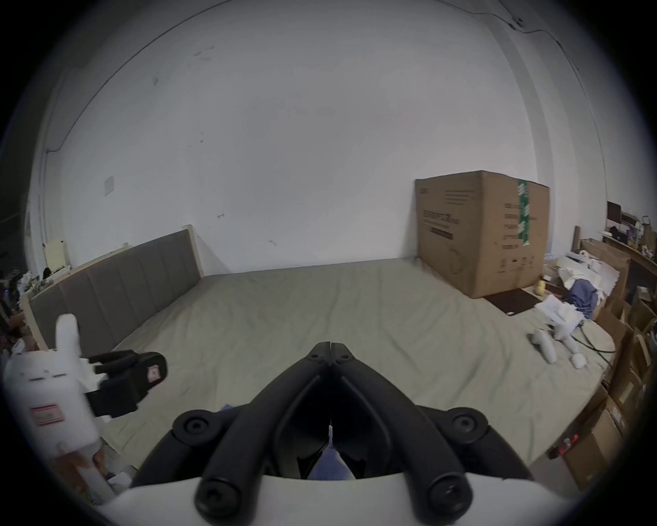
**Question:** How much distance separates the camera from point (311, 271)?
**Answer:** It's about 110.7 cm away.

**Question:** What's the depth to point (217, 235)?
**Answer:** About 117.2 cm.

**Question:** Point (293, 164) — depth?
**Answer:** Close to 104.3 cm.

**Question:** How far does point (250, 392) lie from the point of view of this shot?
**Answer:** Estimated at 36.6 cm.

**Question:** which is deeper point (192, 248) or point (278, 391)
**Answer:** Looks like point (192, 248).

